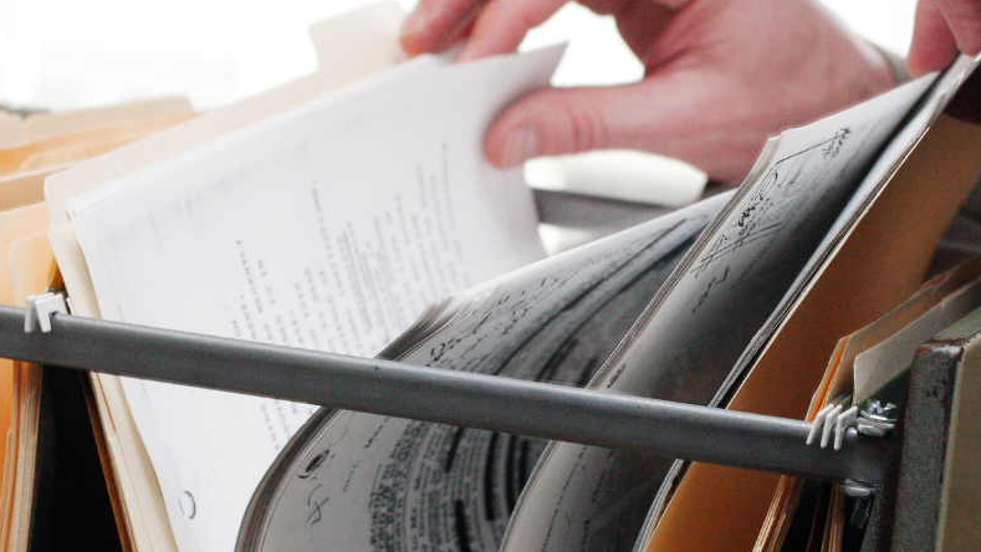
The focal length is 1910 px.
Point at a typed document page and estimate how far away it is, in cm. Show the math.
Pixel: (301, 267)
Edge pixels: (151, 456), (553, 49)
Size in the image = sqrt((553 - 151)^2 + (456 - 49)^2) = 572 px
Real size: about 18.5 cm
Depth = focal length * real size / size in the image = 1910 * 18.5 / 572 = 61.8 cm
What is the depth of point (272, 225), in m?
0.610
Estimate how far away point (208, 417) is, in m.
0.563
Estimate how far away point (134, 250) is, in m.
0.553
